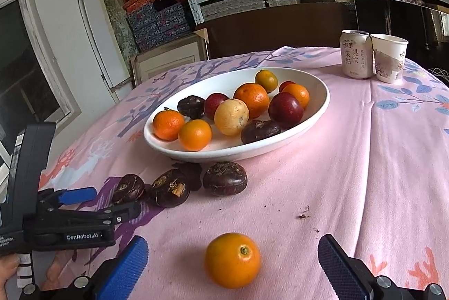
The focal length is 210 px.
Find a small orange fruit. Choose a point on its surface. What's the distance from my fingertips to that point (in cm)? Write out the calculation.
Where the fingertips would meet: at (236, 235), depth ~ 12.9 cm
Small orange fruit: at (233, 261), depth ~ 11.8 cm
Forward = object depth - fingertip depth = 11.8 - 12.9 = -1.1 cm
Right of the fingertips ~ -0.2 cm
Down from the fingertips ~ 1.2 cm
Distance = sqrt(forward**2 + right**2 + down**2) = sqrt((-1.1)**2 + (-0.2)**2 + 1.2**2) = 1.6 cm
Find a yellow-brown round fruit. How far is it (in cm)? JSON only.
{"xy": [231, 118], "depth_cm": 22.9}
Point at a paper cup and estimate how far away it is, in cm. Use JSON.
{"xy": [389, 49], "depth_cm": 23.6}
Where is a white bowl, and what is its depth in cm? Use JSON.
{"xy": [235, 148], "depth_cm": 18.3}
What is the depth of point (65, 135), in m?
1.007
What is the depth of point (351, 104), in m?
0.259
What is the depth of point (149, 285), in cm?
14.7
